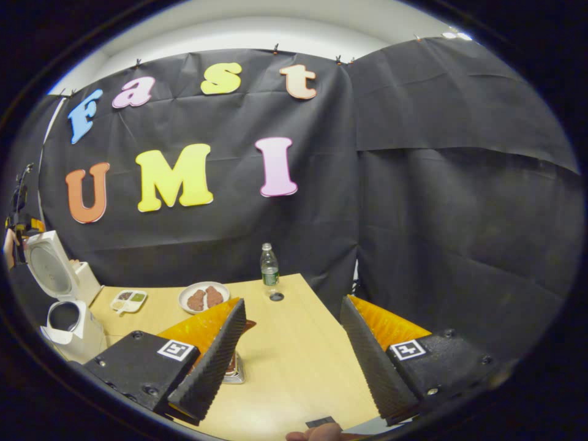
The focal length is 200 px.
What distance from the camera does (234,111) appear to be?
815mm

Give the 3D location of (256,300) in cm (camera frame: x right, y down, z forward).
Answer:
(-13.0, 32.0, 64.4)

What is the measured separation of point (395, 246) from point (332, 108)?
0.924m

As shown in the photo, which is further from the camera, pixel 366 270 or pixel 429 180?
pixel 366 270

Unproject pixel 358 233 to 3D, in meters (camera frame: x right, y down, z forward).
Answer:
(0.361, 0.079, 1.070)

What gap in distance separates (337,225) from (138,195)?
1008 millimetres

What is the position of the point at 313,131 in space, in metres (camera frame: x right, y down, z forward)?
(0.104, -0.522, 0.939)

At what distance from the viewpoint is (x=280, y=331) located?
1.608 feet

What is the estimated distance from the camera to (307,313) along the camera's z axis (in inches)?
22.33

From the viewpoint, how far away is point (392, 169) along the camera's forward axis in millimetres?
841

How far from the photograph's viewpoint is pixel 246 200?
863 millimetres

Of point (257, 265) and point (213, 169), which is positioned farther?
point (257, 265)

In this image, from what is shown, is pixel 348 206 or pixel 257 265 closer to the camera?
pixel 257 265

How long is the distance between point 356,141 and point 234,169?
0.698 meters

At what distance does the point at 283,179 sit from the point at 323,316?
676 mm

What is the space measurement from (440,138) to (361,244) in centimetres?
74.5

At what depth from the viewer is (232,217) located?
2.782 feet

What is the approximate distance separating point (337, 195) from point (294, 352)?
0.833 metres

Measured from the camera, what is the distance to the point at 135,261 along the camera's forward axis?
27.35 inches

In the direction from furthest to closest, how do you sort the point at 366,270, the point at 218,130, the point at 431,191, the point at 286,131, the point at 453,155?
the point at 366,270 → the point at 286,131 → the point at 218,130 → the point at 431,191 → the point at 453,155

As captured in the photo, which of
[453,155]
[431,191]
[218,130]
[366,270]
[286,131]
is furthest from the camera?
[366,270]

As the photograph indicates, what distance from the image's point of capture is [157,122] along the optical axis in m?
0.667

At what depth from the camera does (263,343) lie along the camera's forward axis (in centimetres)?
43.8
